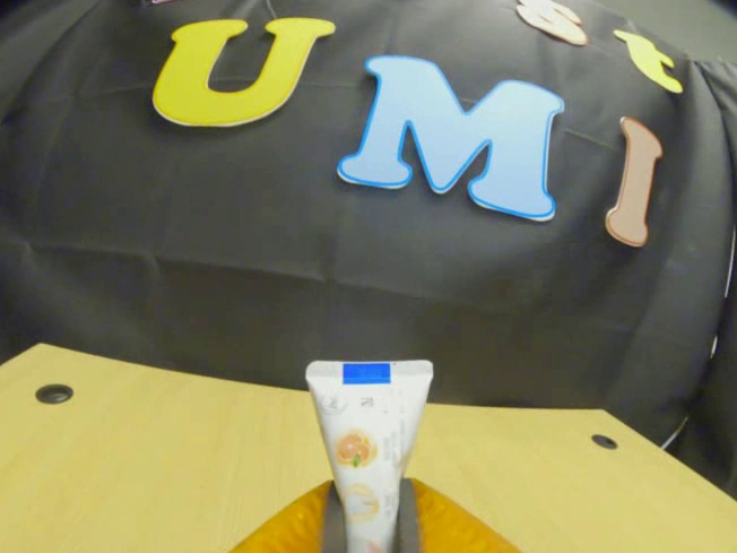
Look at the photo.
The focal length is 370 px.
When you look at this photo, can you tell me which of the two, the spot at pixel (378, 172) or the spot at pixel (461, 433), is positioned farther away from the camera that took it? The spot at pixel (378, 172)
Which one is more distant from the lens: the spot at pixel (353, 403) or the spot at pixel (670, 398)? The spot at pixel (670, 398)
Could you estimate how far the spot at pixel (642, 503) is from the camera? 27.7 centimetres
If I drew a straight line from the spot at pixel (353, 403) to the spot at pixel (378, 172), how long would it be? 49.3 centimetres
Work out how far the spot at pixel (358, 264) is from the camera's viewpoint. 54.5 centimetres
